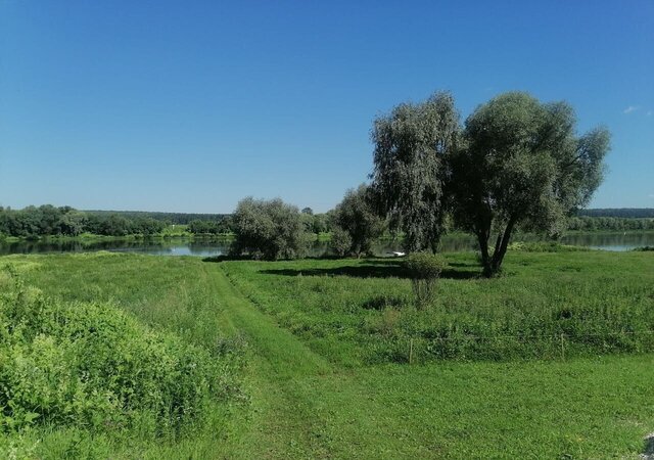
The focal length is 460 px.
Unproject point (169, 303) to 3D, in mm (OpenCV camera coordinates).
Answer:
(-6987, 3233, 20438)

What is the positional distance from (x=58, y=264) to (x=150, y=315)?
130ft

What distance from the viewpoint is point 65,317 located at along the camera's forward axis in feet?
43.1

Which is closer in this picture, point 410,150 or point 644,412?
point 644,412

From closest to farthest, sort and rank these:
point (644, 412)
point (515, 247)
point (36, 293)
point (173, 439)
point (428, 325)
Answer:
1. point (173, 439)
2. point (644, 412)
3. point (36, 293)
4. point (428, 325)
5. point (515, 247)

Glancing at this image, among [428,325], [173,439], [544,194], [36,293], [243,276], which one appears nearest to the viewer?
[173,439]

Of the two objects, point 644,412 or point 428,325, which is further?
point 428,325

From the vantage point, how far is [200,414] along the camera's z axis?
30.6 feet

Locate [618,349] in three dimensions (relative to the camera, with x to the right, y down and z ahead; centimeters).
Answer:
(1070, 437, 1694)

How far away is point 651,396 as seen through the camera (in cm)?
1239

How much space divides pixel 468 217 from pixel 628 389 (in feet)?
91.8

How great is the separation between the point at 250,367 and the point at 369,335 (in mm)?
4871

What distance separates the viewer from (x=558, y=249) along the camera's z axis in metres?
62.8

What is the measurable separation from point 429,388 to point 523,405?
257 cm

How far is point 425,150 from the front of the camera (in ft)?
121

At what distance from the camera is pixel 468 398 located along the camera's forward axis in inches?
496

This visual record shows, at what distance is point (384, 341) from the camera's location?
56.1 ft

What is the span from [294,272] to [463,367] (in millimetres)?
28653

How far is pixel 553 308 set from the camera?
777 inches

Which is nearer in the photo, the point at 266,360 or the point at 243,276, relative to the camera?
the point at 266,360

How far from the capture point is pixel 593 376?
1420 centimetres

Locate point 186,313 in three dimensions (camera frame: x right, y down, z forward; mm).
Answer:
(-5690, 3373, 18703)

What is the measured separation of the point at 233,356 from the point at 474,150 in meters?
29.1
